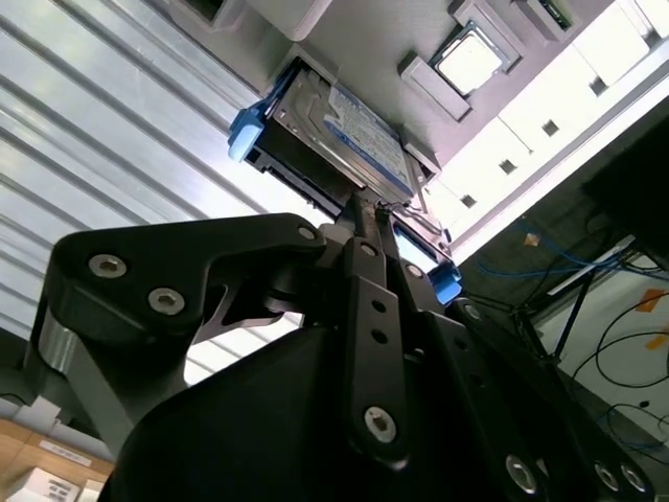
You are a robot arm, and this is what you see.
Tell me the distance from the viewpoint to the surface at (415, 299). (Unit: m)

Looks like 0.108 m.

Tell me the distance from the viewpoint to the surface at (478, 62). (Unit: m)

Looks like 0.268 m.

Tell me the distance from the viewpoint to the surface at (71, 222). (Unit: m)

Looks like 0.361 m.

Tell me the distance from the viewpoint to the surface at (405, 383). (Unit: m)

Looks like 0.084 m.

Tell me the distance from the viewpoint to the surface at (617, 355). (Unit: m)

Looks like 1.367 m.

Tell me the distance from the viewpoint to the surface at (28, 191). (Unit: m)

Looks like 0.346 m.

